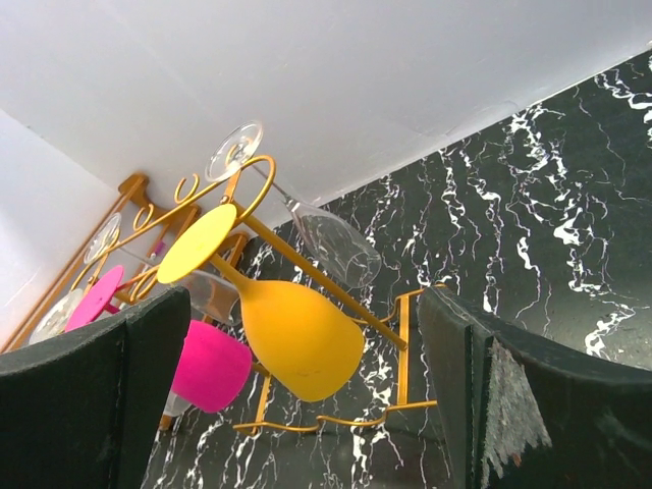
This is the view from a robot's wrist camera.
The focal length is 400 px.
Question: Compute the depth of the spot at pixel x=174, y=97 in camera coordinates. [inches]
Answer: 31.3 in

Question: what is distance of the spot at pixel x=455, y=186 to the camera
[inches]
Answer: 26.2 in

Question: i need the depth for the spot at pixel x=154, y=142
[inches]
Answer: 34.8 in

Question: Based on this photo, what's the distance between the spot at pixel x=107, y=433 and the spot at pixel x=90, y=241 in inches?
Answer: 36.9 in

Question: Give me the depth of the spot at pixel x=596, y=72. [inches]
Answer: 24.4 in

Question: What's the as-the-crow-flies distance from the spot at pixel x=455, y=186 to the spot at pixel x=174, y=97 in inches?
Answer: 22.5 in

